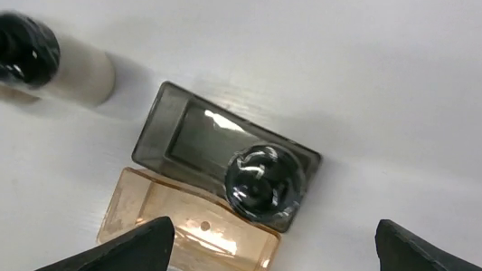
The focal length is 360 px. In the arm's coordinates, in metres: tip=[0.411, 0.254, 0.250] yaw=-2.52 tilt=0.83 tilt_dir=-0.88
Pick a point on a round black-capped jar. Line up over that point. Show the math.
Round black-capped jar: pixel (265, 183)
Spot straight below the gripper: (291, 198)
Gap right in the picture ≈ -0.019 m
Gap up in the picture ≈ 0.011 m
Picture right, in the arm's axes = (cos(yaw), sin(yaw)) = (cos(-2.52), sin(-2.52)) = (-0.813, -0.582)
Picture up, in the arm's axes = (-sin(yaw), cos(yaw)) = (0.582, -0.813)
Move = gap right × picture right + gap up × picture up = -0.019 × (-0.813, -0.582) + 0.011 × (0.582, -0.813) = (0.022, 0.002) m
Target = tip + move = (0.411, 0.254) + (0.022, 0.002) = (0.433, 0.256) m
Distance to move = √(0.022² + 0.002²) = 0.022 m
Lined up before moving (within 0.02 m)? 0.022 ≥ 0.02, so no
